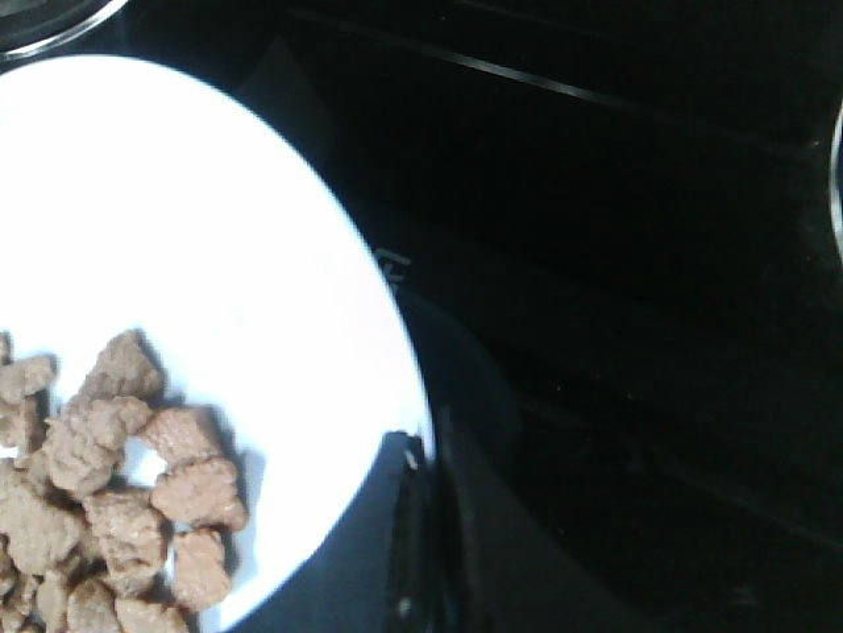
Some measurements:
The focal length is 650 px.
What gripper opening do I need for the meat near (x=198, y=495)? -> 0.020 metres.
